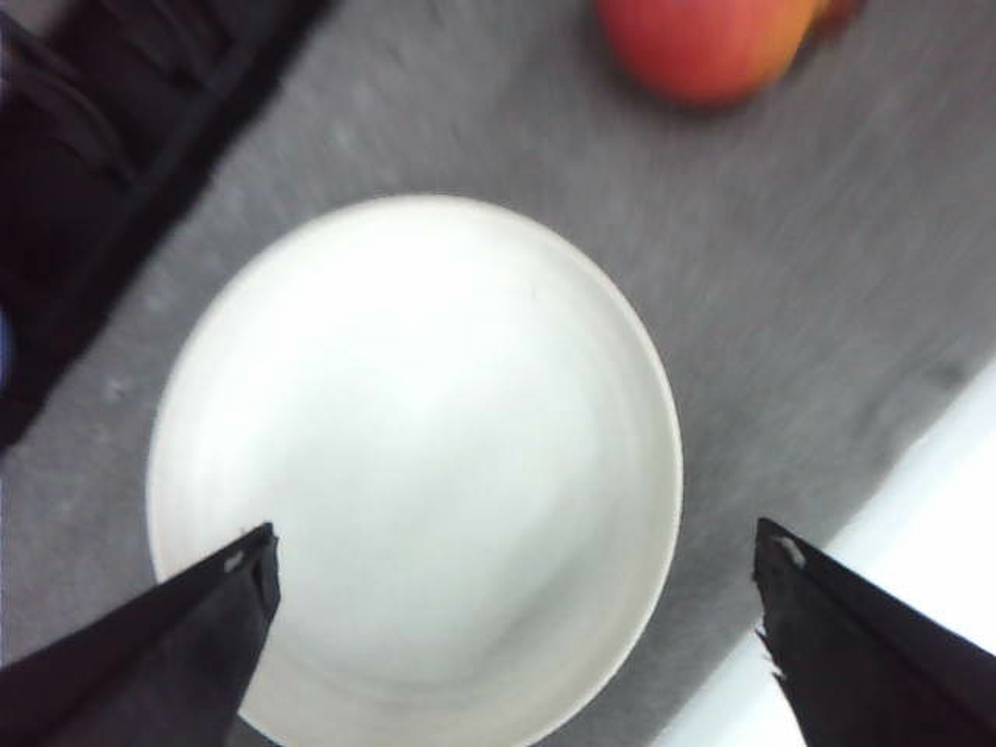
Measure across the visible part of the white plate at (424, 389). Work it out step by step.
Real span ≈ 20.6 cm
Edges: (150, 471), (679, 471)
Apparent span = 679 − 150 = 529 px
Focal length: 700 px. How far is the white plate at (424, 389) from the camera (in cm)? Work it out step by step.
Depth = focal length × real span ÷ apparent span = 700 × 20.6 ÷ 529 = 27.3 cm
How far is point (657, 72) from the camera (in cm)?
24.7
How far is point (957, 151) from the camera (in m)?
0.252
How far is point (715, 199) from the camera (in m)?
0.270
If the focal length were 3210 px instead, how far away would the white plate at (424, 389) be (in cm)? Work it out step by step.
Depth = focal length × real span ÷ apparent span = 3210 × 20.6 ÷ 529 = 125.0 cm
